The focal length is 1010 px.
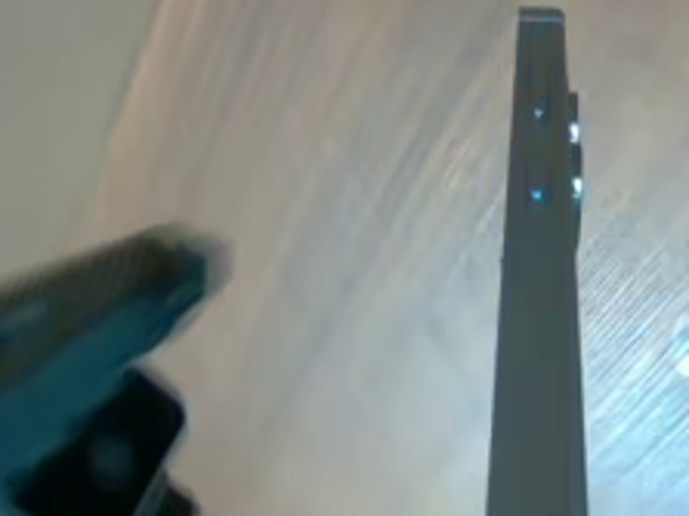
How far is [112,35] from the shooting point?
64.5 cm

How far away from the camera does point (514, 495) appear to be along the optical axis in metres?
0.083

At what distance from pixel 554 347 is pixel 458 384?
1.181 feet

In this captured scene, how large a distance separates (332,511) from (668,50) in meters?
0.313

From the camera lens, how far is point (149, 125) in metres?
0.668

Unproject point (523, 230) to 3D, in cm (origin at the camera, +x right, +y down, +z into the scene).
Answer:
(2.1, -0.3, 11.6)

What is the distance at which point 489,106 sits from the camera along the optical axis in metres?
0.425

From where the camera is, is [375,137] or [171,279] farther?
[375,137]

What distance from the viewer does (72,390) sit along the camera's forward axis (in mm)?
104

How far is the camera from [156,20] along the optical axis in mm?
647

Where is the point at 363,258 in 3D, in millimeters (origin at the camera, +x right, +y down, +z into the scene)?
(11, 0, 504)

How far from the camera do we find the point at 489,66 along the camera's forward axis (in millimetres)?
423

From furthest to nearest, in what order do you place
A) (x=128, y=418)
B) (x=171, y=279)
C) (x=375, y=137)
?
(x=375, y=137) → (x=128, y=418) → (x=171, y=279)

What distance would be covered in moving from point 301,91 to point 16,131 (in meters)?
0.227

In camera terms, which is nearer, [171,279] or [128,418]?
[171,279]

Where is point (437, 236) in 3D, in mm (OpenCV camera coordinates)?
(44, -10, 457)

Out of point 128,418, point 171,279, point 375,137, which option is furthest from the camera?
point 375,137

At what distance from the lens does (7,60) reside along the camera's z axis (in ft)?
2.060

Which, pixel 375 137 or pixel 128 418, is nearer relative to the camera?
pixel 128 418

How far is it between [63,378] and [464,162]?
1.151 feet

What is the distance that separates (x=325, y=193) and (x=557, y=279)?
16.57 inches

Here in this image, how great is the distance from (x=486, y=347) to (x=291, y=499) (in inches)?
7.55

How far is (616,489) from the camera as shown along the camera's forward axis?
38.4cm
